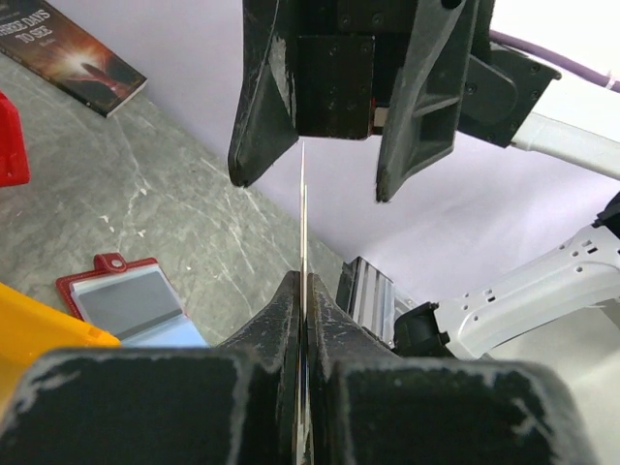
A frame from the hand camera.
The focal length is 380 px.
Which is at a greater distance from the camera, pixel x=233, y=324 or pixel x=614, y=252? -> Of pixel x=233, y=324 and pixel x=614, y=252, the more distant from the viewpoint is pixel x=233, y=324.
Need depth of pixel x=171, y=234 from the camera. Use cm. -> The range from the camera to pixel x=171, y=234 is 47.2 centimetres.
What's the z-distance of pixel x=34, y=324 from the camera (cm)? -> The camera sees pixel x=34, y=324 at a depth of 24.7 centimetres.
Which sits further from the lens, pixel x=528, y=260 or pixel x=37, y=350? -> Out of pixel x=37, y=350 and pixel x=528, y=260, the one further from the camera is pixel x=528, y=260.
Pixel x=42, y=46 is how far from the camera (cm)? -> Pixel x=42, y=46 is at a depth of 52.4 centimetres.
Pixel x=528, y=260 from pixel x=34, y=324, distance (cm)? -> Between pixel x=528, y=260 and pixel x=34, y=324, the distance is 73.6 centimetres.
For the log: distance between pixel x=42, y=46 and pixel x=614, y=252 (cm)? -> In the real scene, pixel x=42, y=46 and pixel x=614, y=252 are separated by 73.7 centimetres, point to point.
